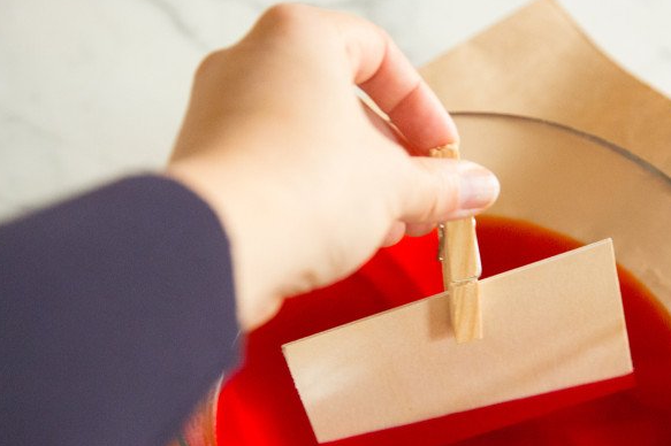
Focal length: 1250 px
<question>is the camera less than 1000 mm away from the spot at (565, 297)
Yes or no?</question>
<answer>yes</answer>
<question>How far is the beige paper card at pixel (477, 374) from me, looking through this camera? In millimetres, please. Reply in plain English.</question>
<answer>The depth of the beige paper card at pixel (477, 374) is 469 mm.</answer>
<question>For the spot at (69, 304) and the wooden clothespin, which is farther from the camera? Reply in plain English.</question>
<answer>Depth comparison of the spot at (69, 304) and the wooden clothespin: the farther is the wooden clothespin.</answer>
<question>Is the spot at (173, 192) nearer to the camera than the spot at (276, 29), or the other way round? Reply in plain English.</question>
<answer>The spot at (276, 29) and the spot at (173, 192) differ in depth, and the closer of them is the spot at (173, 192).</answer>
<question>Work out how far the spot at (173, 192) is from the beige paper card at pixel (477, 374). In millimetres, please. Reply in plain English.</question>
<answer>A straight line from the spot at (173, 192) to the beige paper card at pixel (477, 374) would be 155 mm long.</answer>
